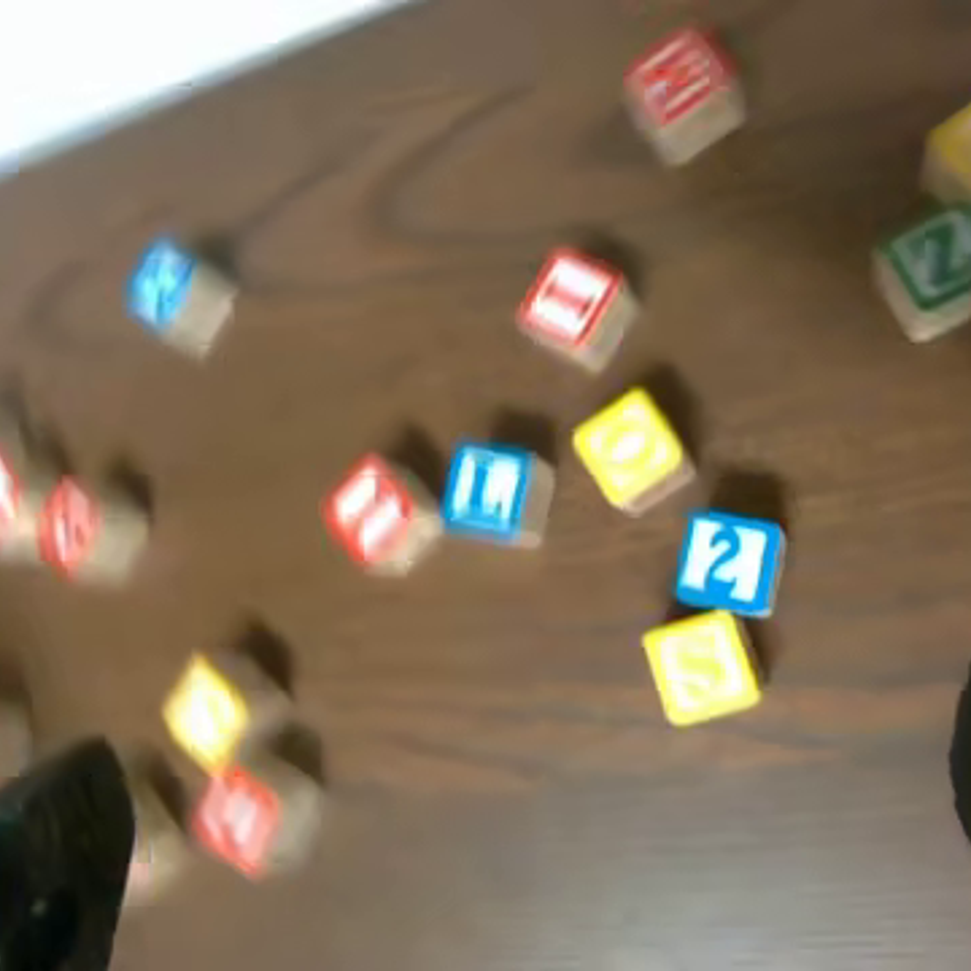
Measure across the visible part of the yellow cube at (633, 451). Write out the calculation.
Physical span ≈ 3.3 cm
Opposite edges: (594, 479), (674, 424)
Span in the image = √((674 − 594)² + (479 − 424)²) = 97 px
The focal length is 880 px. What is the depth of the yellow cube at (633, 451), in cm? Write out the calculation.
Depth = focal length × physical span / span in the image = 880 × 3.3 / 97 = 29.9 cm
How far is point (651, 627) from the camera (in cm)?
31.8
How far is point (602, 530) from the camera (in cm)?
33.0
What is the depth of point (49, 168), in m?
0.465
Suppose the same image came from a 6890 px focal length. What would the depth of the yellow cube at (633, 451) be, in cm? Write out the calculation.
Depth = focal length × physical span / span in the image = 6890 × 3.3 / 97 = 234.4 cm
